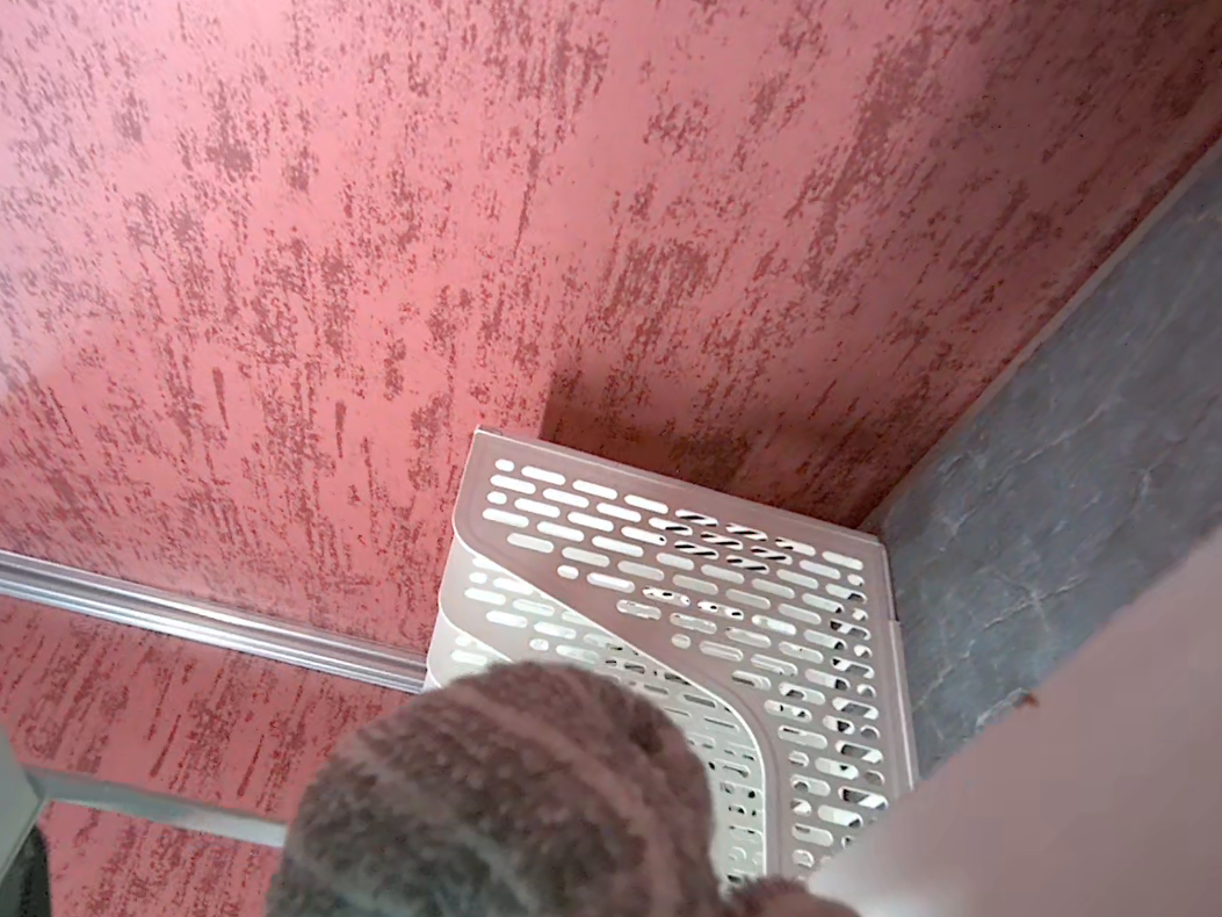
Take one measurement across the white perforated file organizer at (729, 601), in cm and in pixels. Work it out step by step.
True span ≈ 28.8 cm
Edge pixels: (440, 603), (908, 738)
Apparent span = √((908 − 440)² + (738 − 603)²) = 487 px
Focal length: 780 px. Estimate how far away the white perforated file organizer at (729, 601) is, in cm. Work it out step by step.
Depth = focal length × true span ÷ apparent span = 780 × 28.8 ÷ 487 = 46.1 cm
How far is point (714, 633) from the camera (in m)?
0.44
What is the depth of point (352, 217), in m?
0.44
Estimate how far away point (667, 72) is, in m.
0.36
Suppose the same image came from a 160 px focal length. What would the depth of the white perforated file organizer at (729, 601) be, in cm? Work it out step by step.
Depth = focal length × true span ÷ apparent span = 160 × 28.8 ÷ 487 = 9.5 cm
